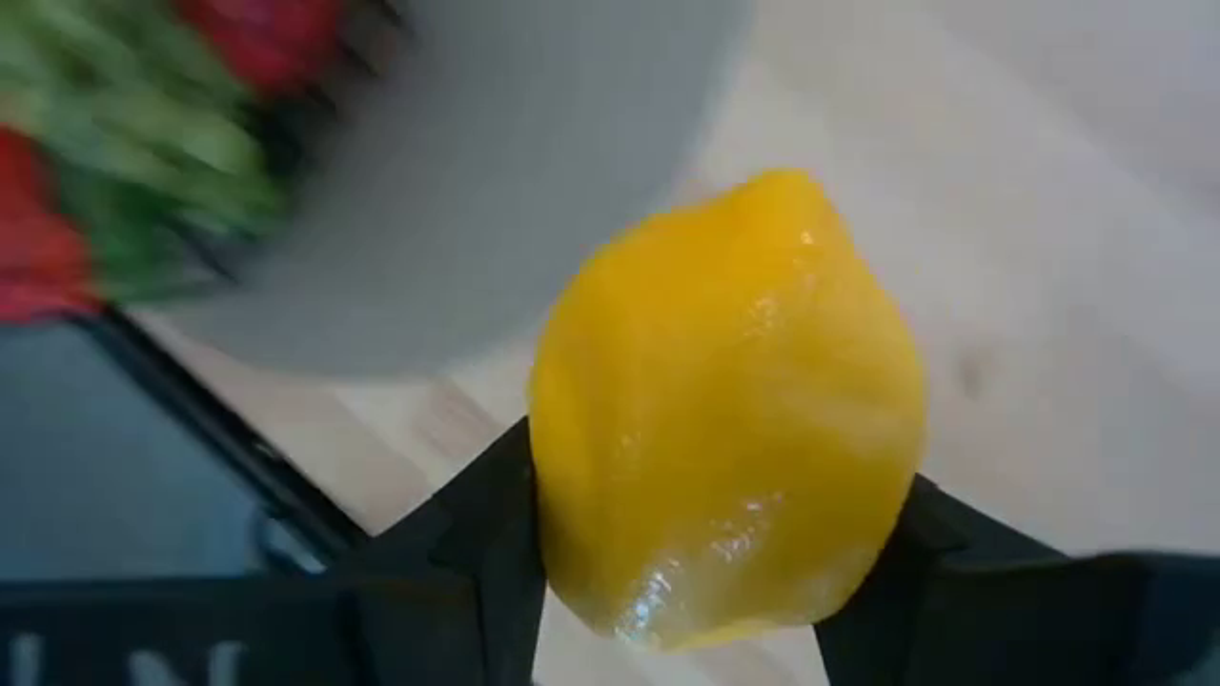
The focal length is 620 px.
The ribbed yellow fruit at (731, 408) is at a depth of 6 cm.
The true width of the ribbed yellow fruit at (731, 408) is 5 cm.
